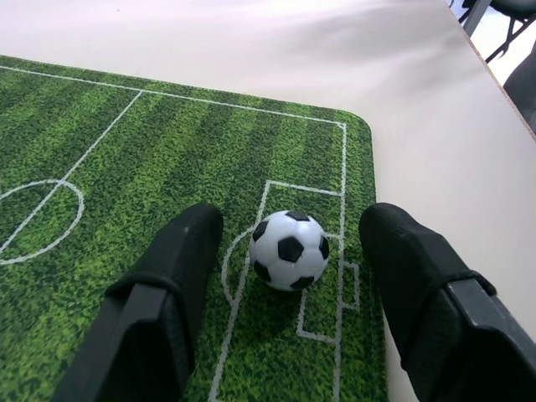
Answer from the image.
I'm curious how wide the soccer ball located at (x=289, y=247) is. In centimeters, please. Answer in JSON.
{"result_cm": 2.3}

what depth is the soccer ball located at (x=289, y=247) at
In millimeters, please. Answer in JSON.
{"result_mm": 90}

